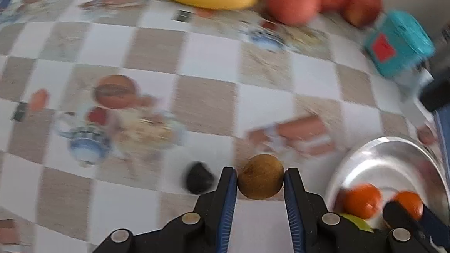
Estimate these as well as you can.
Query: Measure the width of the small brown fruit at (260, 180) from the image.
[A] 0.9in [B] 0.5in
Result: [A] 0.9in
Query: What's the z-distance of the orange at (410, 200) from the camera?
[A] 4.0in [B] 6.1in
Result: [B] 6.1in
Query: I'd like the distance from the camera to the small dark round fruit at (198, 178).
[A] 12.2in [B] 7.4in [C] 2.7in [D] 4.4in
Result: [B] 7.4in
